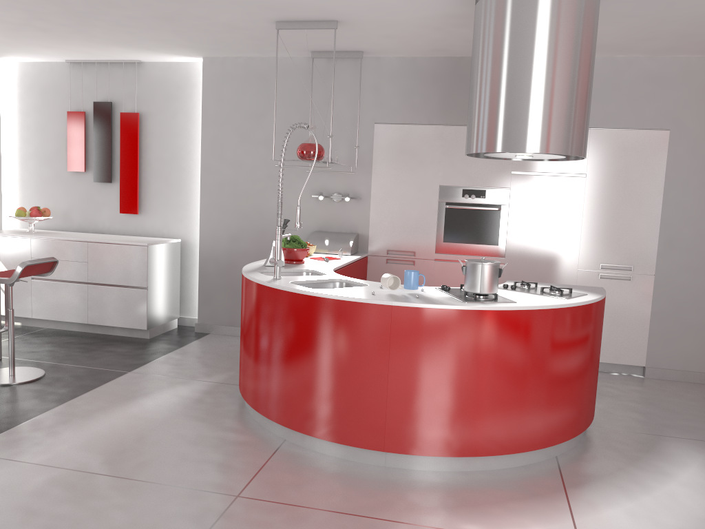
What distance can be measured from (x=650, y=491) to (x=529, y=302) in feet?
3.60

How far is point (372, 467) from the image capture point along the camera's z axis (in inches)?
125

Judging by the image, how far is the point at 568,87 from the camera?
305cm

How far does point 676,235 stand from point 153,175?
480 cm

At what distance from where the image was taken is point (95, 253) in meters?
5.57

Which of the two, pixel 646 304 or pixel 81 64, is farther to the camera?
pixel 81 64

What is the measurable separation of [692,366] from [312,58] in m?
4.09

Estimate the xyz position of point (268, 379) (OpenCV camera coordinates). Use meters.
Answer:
(-0.48, 0.66, 3.51)

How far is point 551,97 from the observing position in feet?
9.96

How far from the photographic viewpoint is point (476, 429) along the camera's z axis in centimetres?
312

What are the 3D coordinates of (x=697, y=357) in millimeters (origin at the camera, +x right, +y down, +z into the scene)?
(2822, 764, 5001)

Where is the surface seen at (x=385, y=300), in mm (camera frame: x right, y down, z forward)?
(164, 181, 3062)

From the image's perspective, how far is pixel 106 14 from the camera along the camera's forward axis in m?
4.40

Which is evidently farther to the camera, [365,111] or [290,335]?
[365,111]

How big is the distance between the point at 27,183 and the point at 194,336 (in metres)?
2.55

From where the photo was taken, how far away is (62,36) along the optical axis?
513 centimetres

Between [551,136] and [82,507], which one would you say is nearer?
[82,507]

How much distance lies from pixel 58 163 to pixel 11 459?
4.06 metres

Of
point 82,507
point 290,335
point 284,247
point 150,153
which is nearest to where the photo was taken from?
point 82,507

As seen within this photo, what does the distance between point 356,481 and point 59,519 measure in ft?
4.34

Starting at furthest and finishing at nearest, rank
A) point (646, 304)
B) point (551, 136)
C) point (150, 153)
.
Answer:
point (150, 153) > point (646, 304) > point (551, 136)

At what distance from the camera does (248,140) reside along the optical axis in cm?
564

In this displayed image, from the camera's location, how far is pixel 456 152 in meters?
5.25
